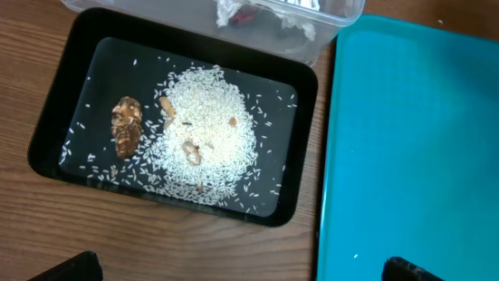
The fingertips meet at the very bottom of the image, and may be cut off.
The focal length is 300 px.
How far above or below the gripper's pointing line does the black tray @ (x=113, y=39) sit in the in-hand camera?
53 mm up
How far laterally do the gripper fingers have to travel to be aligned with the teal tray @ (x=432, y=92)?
256 mm right
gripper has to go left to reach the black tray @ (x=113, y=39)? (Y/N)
Y
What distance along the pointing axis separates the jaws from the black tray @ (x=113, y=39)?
301 mm
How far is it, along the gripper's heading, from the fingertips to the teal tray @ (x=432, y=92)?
326 mm
